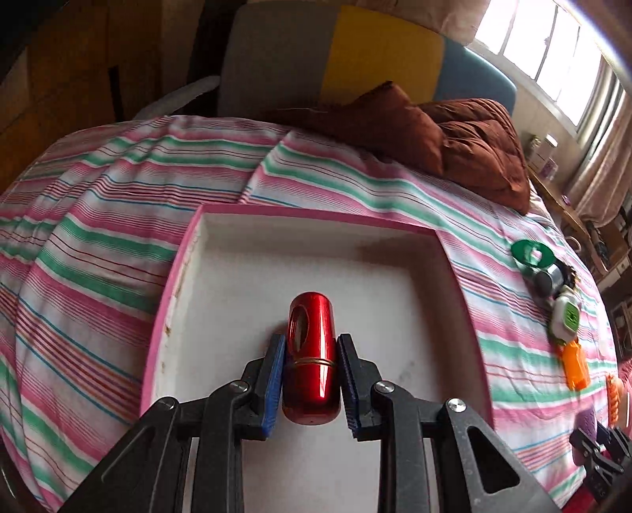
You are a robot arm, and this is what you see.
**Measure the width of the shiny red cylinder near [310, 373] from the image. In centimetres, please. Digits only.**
2.2

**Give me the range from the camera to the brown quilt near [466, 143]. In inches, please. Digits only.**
11.9

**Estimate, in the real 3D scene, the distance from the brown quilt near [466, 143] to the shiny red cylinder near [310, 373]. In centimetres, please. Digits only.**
42.8

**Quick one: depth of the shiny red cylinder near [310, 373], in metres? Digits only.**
0.091

